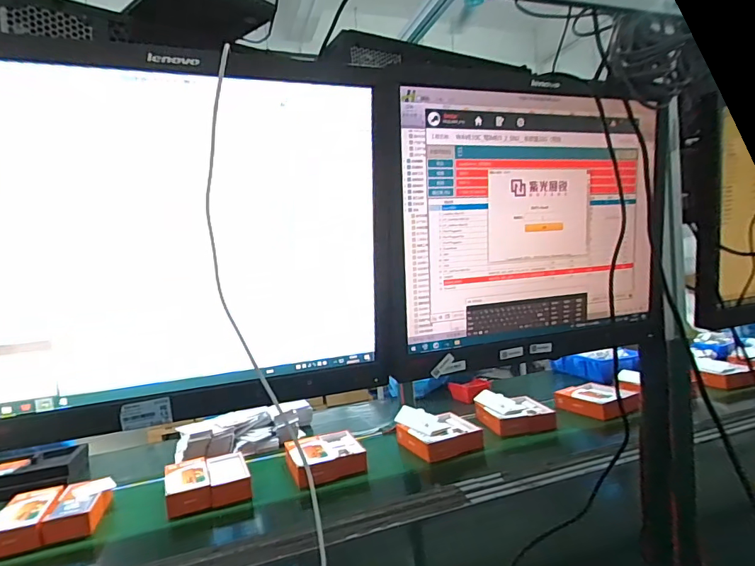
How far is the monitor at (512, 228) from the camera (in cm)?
52.5
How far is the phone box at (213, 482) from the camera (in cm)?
117.4
